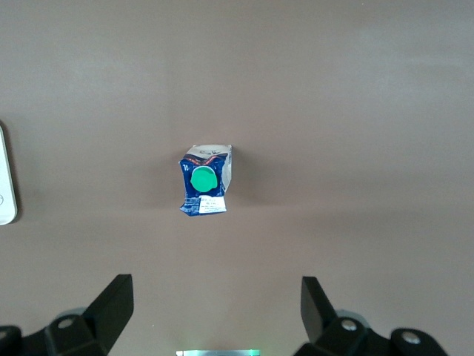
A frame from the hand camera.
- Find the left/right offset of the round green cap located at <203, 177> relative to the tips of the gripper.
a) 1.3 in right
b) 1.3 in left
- b
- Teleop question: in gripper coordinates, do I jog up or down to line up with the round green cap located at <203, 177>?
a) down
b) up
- b
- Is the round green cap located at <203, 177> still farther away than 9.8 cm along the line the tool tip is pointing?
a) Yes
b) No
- a
